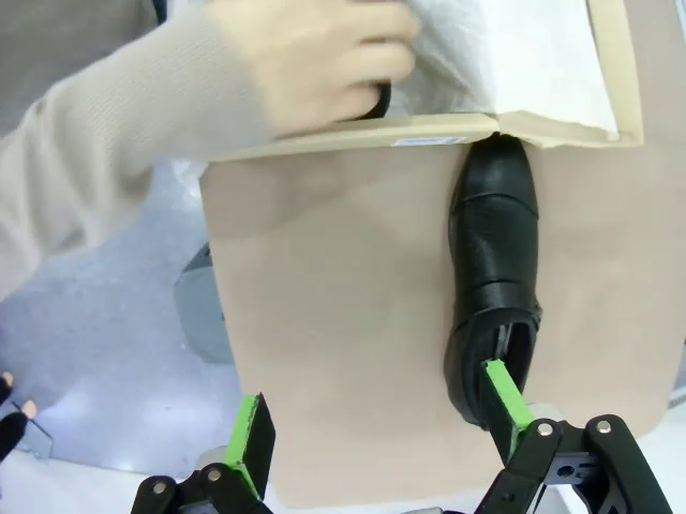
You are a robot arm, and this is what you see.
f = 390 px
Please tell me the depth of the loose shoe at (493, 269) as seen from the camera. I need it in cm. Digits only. 30.4
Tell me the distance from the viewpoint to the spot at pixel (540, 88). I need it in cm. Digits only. 23.5
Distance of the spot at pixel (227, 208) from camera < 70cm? yes
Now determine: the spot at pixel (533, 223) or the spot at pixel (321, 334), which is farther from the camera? spot at pixel (321, 334)
